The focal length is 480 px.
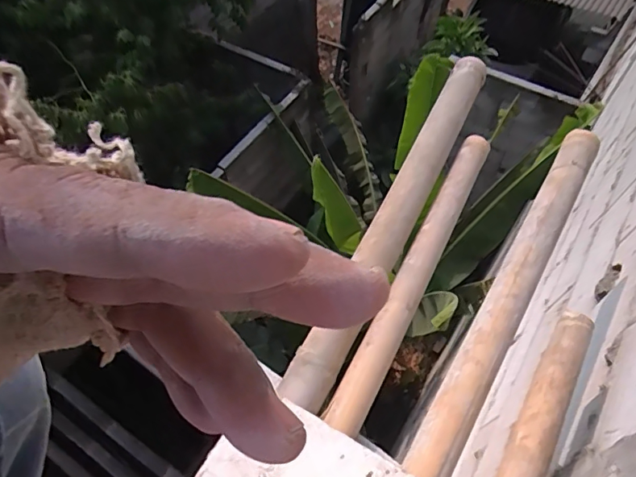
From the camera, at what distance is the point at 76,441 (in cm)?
209.3

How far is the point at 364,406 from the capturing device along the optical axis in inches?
24.96

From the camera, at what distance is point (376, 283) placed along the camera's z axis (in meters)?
0.10

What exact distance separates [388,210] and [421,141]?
15.4 cm

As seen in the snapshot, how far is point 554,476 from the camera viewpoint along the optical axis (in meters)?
0.65

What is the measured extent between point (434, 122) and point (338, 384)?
0.47 meters

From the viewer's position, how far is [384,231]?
731 mm

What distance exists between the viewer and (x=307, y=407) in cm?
61.3

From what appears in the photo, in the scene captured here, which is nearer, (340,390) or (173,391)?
(173,391)

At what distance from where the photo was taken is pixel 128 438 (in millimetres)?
2061

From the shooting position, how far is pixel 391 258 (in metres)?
0.72

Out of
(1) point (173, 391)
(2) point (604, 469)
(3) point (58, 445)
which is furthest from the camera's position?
(3) point (58, 445)

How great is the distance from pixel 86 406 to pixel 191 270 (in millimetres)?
2411

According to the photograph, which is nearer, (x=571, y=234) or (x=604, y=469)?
(x=604, y=469)

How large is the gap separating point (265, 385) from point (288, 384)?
54.2 centimetres

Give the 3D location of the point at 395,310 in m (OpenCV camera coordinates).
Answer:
(0.112, 0.105, 0.697)

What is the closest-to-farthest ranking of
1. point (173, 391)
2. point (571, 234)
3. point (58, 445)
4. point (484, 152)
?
point (173, 391)
point (484, 152)
point (571, 234)
point (58, 445)

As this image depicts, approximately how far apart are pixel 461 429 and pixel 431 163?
0.41 m

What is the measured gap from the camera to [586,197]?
1.66 meters

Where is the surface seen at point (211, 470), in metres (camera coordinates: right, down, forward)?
(-0.126, 0.275, 0.567)

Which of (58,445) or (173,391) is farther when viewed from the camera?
(58,445)

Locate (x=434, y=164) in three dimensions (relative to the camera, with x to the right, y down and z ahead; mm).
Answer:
(191, -121, 791)

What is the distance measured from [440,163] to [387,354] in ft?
1.08
